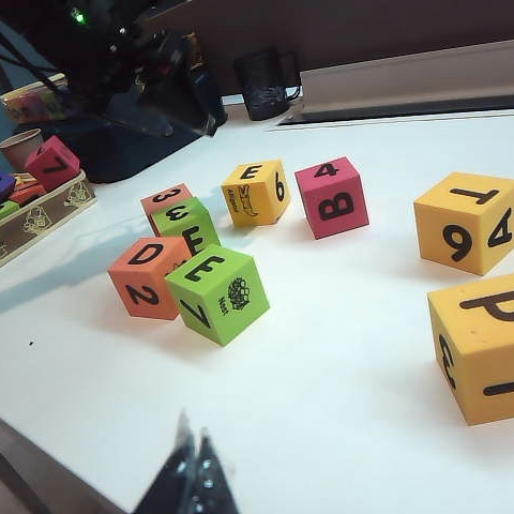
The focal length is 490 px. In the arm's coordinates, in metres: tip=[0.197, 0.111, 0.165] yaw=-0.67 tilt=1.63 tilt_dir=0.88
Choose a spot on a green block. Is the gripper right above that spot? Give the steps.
Green block: at (216, 288)
Spot straight below the gripper: below the picture
Offset right in the picture ≈ -0.040 m
Offset up in the picture ≈ 0.223 m
Picture right, in the arm's axes = (cos(yaw), sin(yaw)) = (cos(-0.67), sin(-0.67)) = (0.784, -0.621)
Picture up, in the arm's axes = (-sin(yaw), cos(yaw)) = (0.621, 0.784)
Move = offset right × picture right + offset up × picture up = -0.040 × (0.784, -0.621) + 0.223 × (0.621, 0.784) = (0.107, 0.200) m
Target = tip + move = (0.197, 0.111) + (0.107, 0.200) = (0.304, 0.311) m
Length of the move = √(0.107² + 0.200²) = 0.227 m
Lined up (within 0.02 m)? 0.227 ≥ 0.02, so no
